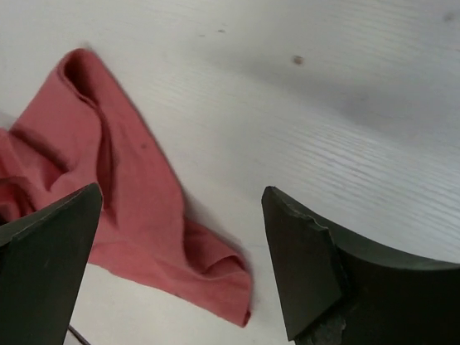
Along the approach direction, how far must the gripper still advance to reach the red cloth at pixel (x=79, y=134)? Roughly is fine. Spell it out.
fifteen centimetres

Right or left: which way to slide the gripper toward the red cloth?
left

